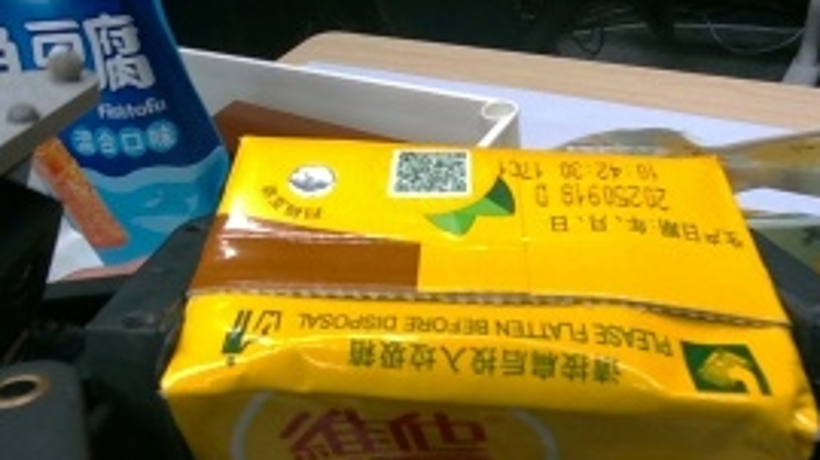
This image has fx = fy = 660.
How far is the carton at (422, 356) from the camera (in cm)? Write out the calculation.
Real size ≈ 6.4 cm
Edges: (166, 356), (800, 356)
Size in pixels = 800 − 166 = 634 px
Depth = focal length × real size / size in pixels = 660 × 6.4 / 634 = 6.7 cm
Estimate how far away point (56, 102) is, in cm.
10.3
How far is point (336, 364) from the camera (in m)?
0.064
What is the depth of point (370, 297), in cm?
6.9
